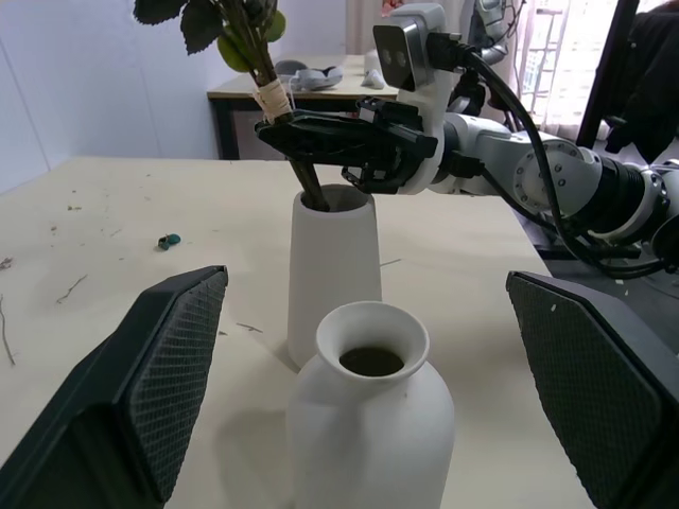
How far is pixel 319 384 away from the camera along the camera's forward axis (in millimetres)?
180

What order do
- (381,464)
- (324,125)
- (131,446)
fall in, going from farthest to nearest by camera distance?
(324,125) > (381,464) > (131,446)

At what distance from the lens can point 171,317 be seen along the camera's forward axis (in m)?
0.071

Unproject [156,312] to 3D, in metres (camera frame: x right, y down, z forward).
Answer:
(-0.031, 0.010, 0.072)

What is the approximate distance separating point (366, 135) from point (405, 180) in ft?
0.148

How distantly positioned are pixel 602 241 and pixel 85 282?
0.481 metres

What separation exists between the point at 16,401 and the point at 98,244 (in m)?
0.238

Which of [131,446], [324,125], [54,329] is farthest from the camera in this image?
[54,329]

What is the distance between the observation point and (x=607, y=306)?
0.073 meters

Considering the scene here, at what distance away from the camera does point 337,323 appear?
194mm

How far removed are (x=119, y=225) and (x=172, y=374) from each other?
21.05 inches

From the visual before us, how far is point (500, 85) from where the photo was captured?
9.73 inches

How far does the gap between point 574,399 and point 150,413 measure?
7.2 centimetres

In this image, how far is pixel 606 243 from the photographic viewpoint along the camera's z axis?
323 millimetres

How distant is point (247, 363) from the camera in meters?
0.333

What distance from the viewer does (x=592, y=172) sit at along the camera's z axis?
11.76 inches

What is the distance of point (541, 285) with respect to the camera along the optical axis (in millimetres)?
90

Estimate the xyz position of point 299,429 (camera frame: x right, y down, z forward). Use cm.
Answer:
(-1.6, 7.5, 18.0)

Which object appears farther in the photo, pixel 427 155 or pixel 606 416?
pixel 427 155

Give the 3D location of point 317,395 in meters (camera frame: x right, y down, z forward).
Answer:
(-0.009, 0.059, 0.179)

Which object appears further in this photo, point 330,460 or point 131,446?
point 330,460

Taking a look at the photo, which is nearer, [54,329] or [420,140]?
[420,140]
